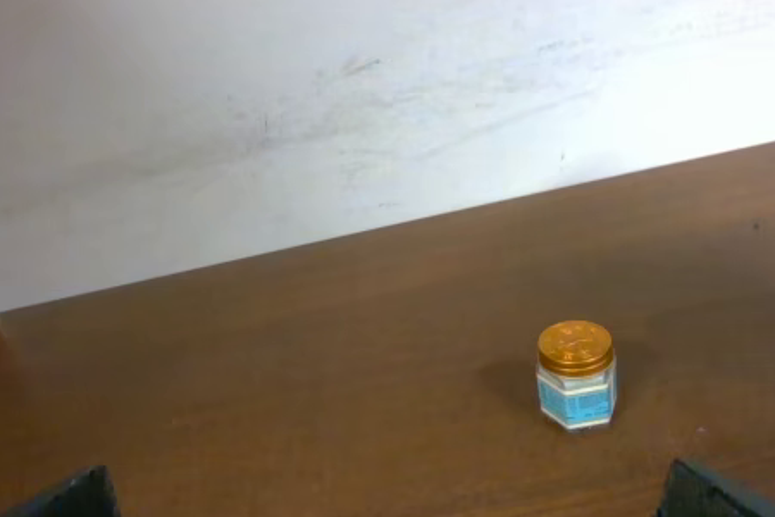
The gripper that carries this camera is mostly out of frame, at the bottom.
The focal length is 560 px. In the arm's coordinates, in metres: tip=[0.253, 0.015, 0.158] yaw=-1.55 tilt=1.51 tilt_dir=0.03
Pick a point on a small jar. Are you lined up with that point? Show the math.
Small jar: at (577, 388)
Going straight down, the gripper lands: below the image
Offset right in the image ≈ 0.070 m
Offset up in the image ≈ 0.171 m
Image right, in the arm's axes = (cos(yaw), sin(yaw)) = (cos(-1.55), sin(-1.55)) = (0.021, -1.000)
Image up, in the arm's axes = (-sin(yaw), cos(yaw)) = (1.000, 0.021)
Move = offset right × image right + offset up × image up = 0.070 × (0.021, -1.000) + 0.171 × (1.000, 0.021) = (0.172, -0.066) m
New position = tip + move = (0.253, 0.015) + (0.172, -0.066) = (0.425, -0.051) m
Distance to move = √(0.172² + (-0.066)²) = 0.184 m
Lined up (within 0.02 m)? 0.184 ≥ 0.02, so no
